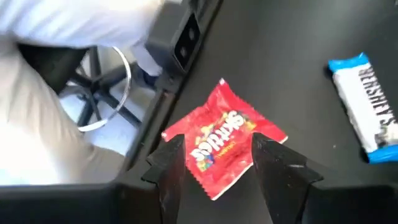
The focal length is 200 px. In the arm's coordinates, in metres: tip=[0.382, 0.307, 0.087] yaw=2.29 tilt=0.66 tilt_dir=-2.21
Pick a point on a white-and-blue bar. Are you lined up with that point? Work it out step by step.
White-and-blue bar: pixel (368, 108)
Where the gripper would land if lowered vertically: (223, 154)
Gap right in the image ≈ 0.124 m
Gap up in the image ≈ 0.039 m
Image right, in the arm's axes = (cos(yaw), sin(yaw)) = (cos(2.29), sin(2.29)) = (-0.659, 0.752)
Image up, in the arm's axes = (-sin(yaw), cos(yaw)) = (-0.752, -0.659)
Move = gap right · image right + gap up · image up = 0.124 · (-0.659, 0.752) + 0.039 · (-0.752, -0.659) = (-0.111, 0.068) m
New position = tip + move = (0.382, 0.307) + (-0.111, 0.068) = (0.271, 0.375) m
Distance to move = √((-0.111)² + 0.068²) = 0.130 m
Lined up (within 0.02 m)? 0.130 ≥ 0.02, so no
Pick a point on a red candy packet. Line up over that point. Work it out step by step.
Red candy packet: pixel (225, 140)
Where the gripper would land if lowered vertically: (223, 154)
Gap right in the image ≈ 0.003 m
Gap up in the image ≈ 0.012 m
Image right, in the arm's axes = (cos(yaw), sin(yaw)) = (cos(2.29), sin(2.29)) = (-0.659, 0.752)
Image up, in the arm's axes = (-sin(yaw), cos(yaw)) = (-0.752, -0.659)
Move = gap right · image right + gap up · image up = 0.003 · (-0.659, 0.752) + 0.012 · (-0.752, -0.659) = (-0.011, -0.006) m
New position = tip + move = (0.382, 0.307) + (-0.011, -0.006) = (0.371, 0.301) m
Distance to move = √((-0.011)² + (-0.006)²) = 0.013 m
Already lined up (within 0.02 m)? 0.013 < 0.02, so yes
